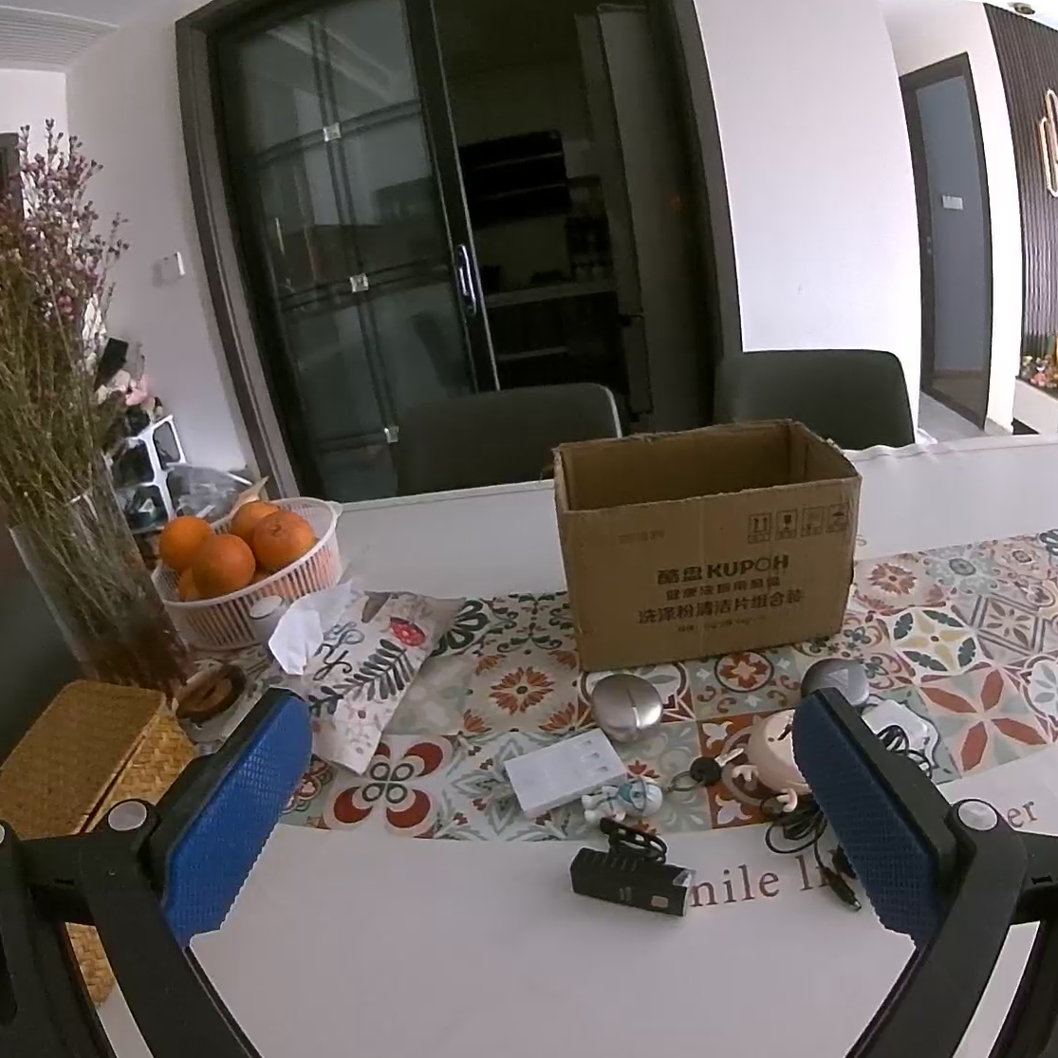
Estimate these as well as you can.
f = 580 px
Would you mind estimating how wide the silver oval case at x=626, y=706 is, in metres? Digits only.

0.05

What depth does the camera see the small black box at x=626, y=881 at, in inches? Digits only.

11

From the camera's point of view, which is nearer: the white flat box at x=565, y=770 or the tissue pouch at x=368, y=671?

white flat box

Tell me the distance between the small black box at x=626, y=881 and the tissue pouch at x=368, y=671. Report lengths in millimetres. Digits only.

261

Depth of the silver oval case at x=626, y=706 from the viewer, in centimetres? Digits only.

40

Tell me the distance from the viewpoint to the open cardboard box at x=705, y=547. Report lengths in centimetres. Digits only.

41

